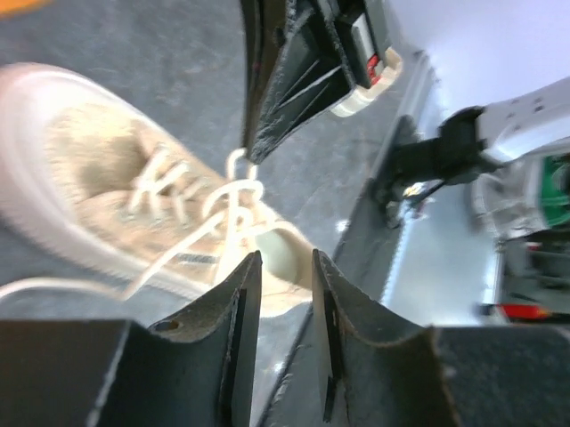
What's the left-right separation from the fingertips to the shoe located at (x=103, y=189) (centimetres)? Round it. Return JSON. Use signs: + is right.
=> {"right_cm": -11}
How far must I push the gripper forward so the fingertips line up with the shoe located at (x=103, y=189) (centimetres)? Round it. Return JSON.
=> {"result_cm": 6}
